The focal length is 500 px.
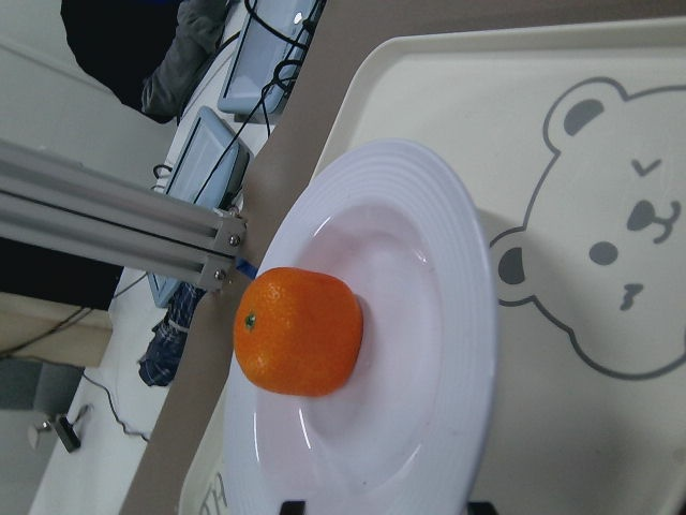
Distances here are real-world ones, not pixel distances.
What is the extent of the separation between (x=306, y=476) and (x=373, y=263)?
0.11 meters

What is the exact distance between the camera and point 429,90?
0.958 feet

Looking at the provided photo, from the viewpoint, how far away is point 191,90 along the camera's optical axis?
1.11 m

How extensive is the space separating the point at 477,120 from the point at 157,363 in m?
0.58

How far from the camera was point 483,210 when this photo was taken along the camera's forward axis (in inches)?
9.39

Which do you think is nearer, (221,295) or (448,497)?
(448,497)

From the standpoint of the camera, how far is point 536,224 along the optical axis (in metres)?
0.21

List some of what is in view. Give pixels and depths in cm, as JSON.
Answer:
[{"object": "orange", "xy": [299, 329], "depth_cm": 23.1}, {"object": "plate", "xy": [429, 323], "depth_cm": 21.9}]

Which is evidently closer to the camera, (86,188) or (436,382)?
(436,382)

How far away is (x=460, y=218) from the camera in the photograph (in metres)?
0.17

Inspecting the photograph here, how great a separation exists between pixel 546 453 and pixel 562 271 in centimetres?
7.0

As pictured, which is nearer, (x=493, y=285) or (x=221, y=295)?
(x=493, y=285)

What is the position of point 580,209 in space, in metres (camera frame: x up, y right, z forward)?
(0.019, 0.096, 0.201)

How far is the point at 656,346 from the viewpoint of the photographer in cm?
16.7

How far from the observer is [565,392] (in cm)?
18.7

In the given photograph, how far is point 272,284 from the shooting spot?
239 millimetres

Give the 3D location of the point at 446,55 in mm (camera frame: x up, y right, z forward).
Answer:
(117, 59, 288)

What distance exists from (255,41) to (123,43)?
53.6 centimetres
